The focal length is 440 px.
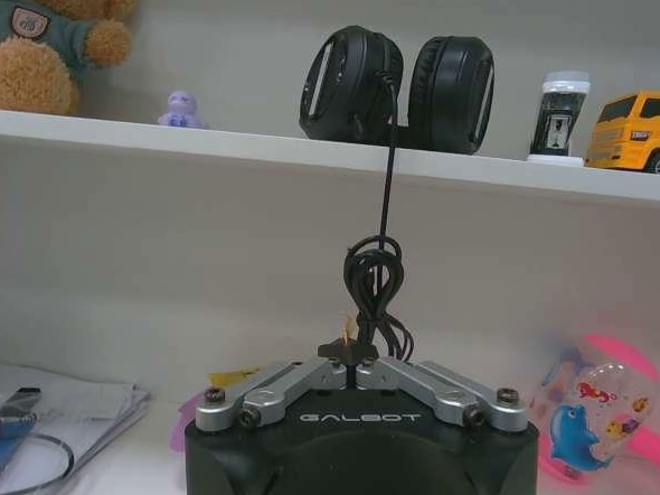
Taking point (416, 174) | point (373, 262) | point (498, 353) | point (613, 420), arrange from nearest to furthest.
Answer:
point (373, 262) → point (416, 174) → point (613, 420) → point (498, 353)

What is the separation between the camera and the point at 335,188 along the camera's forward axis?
551 mm

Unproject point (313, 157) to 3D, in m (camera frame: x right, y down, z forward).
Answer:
(-0.012, -0.065, 0.316)

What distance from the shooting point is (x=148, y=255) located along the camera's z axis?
0.575 metres

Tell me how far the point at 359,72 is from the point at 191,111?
0.568ft

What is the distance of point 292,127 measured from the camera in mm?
550

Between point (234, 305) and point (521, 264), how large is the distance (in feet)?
1.221

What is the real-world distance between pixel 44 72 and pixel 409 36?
39.0 centimetres

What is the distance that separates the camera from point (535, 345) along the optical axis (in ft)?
1.859

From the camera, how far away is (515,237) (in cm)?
54.9

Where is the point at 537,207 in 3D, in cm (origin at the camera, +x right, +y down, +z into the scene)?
(25.6, -4.9, 54.3)

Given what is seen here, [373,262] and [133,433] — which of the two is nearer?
[373,262]

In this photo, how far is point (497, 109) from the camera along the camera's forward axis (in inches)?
21.13

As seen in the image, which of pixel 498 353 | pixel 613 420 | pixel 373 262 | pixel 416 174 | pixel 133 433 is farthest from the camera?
pixel 498 353

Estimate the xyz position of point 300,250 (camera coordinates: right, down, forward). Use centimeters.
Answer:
(-3.8, 0.4, 56.4)

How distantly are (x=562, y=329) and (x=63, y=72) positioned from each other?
0.618 metres

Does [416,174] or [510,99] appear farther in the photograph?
[510,99]

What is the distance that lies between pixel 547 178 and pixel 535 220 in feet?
0.817

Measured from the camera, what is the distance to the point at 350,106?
0.332 m

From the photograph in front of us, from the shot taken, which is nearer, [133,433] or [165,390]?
[133,433]

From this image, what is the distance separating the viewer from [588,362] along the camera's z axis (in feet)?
1.738

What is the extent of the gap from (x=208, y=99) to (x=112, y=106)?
0.126 m

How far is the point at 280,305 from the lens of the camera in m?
0.576
